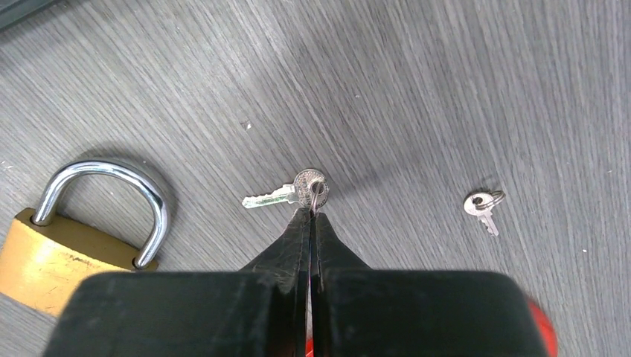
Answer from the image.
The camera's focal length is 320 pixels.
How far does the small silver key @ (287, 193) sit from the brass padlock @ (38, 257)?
Roughly 4.8 inches in a straight line.
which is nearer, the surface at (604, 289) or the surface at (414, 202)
That would be the surface at (414, 202).
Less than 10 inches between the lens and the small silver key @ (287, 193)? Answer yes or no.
Yes.
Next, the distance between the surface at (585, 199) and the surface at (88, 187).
Around 10.1 inches, point to point.
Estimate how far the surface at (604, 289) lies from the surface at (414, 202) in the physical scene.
My estimate is 6.1 inches.
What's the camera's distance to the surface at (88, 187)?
Around 6.1 inches.
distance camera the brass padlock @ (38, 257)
Estimated at 6.0 inches.
